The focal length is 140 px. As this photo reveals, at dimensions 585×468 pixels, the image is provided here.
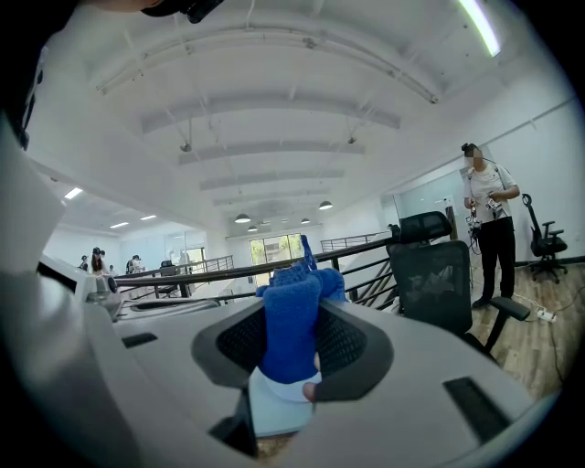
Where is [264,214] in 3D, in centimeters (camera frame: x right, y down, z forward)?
(-126.4, -66.6, 638.1)

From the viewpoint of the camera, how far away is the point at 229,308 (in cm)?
7.4

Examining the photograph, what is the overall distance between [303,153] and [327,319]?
13.924 feet

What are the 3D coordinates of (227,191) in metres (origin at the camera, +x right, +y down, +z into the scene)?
(-2.316, -1.333, 4.586)

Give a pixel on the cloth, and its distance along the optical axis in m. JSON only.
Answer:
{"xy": [290, 333], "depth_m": 0.079}

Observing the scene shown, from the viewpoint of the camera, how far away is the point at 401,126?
97.03 inches

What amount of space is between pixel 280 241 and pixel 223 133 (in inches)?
212.14

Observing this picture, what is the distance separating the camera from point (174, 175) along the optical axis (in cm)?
292.8

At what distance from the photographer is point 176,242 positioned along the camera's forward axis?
167.14 inches

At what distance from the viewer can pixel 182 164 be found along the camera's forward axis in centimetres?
267.6

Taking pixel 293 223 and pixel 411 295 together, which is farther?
pixel 293 223

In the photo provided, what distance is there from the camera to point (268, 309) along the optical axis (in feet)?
0.264

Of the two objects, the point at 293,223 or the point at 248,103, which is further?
the point at 293,223

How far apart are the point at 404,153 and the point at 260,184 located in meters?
4.489

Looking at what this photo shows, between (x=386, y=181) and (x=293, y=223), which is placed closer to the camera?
(x=386, y=181)

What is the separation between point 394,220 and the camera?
4.143 metres

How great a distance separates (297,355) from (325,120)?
3632 mm

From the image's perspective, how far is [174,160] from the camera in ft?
8.449
